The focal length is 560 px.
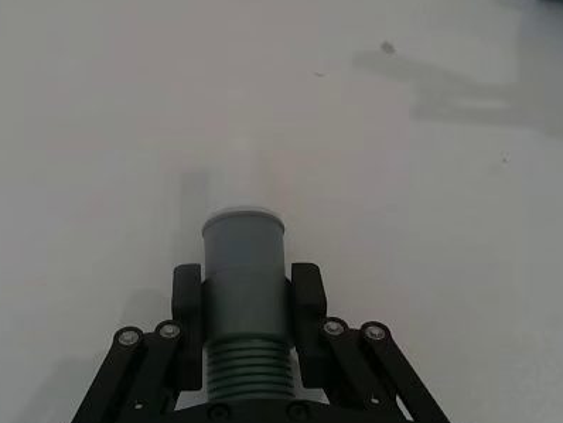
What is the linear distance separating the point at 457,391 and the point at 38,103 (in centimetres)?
18.0

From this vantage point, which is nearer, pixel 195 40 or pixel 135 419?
pixel 135 419

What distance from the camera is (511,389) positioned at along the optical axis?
16.5 cm

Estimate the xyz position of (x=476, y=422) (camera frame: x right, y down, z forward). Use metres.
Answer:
(0.054, 0.059, 0.159)

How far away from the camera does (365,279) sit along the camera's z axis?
0.18 meters

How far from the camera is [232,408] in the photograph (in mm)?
105

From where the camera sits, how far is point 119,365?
12.8 cm

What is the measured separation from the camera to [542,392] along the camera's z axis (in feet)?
0.55

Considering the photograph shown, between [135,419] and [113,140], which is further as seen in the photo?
[113,140]

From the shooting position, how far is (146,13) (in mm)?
238

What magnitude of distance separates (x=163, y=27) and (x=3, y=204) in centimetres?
10.0

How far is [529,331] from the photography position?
0.17m

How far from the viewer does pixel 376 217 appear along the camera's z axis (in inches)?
7.46

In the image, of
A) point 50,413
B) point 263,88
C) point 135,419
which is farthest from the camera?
point 263,88

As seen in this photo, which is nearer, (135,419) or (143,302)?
(135,419)

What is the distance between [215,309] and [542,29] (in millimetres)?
188

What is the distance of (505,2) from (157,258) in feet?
0.61

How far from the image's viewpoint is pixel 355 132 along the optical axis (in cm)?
20.7

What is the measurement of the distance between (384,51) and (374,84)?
0.02m

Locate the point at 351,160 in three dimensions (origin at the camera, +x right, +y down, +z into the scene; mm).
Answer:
(24, -18, 200)

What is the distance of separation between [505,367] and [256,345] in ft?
0.25

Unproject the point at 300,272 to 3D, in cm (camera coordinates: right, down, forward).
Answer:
(0.5, 1.7, 15.7)

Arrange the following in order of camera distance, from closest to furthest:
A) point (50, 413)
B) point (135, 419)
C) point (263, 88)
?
1. point (135, 419)
2. point (50, 413)
3. point (263, 88)
